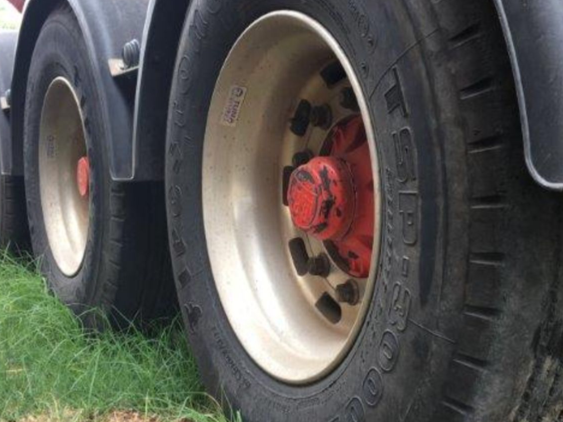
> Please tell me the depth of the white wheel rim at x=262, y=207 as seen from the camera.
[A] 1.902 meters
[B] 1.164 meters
A
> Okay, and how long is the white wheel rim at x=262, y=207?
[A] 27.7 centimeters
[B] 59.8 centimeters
B
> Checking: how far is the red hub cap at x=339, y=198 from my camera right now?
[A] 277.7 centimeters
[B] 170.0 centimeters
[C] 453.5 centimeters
B
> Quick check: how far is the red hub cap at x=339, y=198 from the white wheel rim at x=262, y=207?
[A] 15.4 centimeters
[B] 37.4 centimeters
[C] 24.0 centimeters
C
